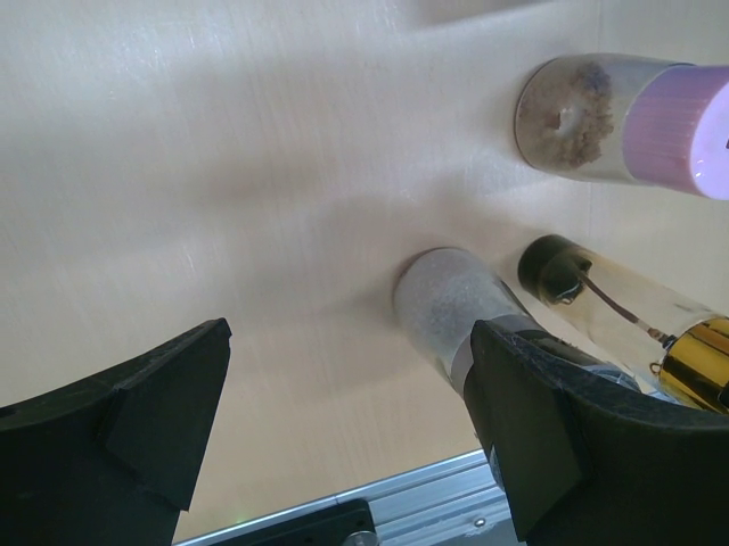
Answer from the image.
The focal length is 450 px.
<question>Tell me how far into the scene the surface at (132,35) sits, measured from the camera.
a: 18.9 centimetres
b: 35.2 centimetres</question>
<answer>a</answer>
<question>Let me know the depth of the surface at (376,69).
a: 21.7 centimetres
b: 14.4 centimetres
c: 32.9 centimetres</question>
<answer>a</answer>
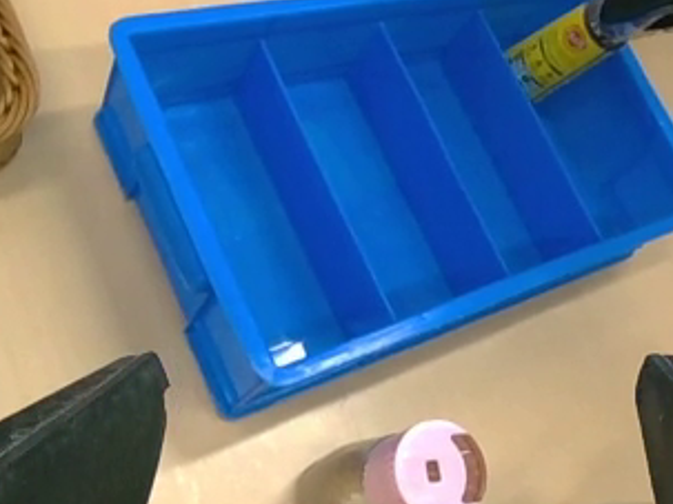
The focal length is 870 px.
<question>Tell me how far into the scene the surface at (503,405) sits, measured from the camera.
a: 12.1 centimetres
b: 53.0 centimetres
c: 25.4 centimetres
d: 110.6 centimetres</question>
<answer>b</answer>
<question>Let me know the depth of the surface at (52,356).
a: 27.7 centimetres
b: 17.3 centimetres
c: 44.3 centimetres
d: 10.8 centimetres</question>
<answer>c</answer>
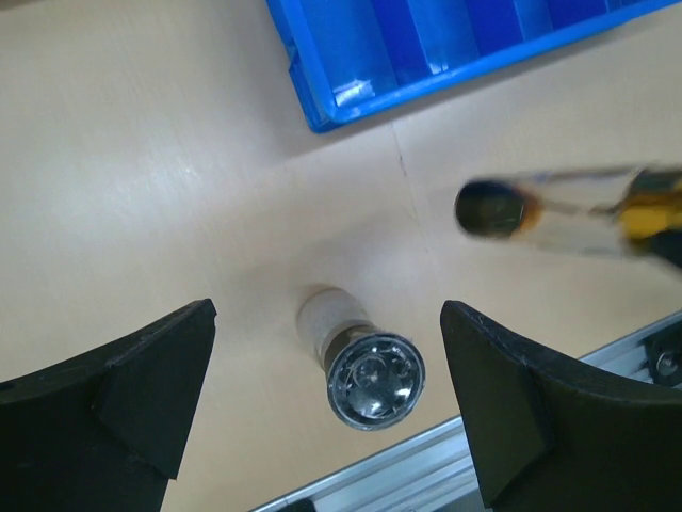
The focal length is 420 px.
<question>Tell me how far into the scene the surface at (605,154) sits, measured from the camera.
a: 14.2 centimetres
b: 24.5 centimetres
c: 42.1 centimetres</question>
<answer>c</answer>
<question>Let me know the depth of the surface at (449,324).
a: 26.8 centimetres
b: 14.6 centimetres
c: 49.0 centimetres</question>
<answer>b</answer>
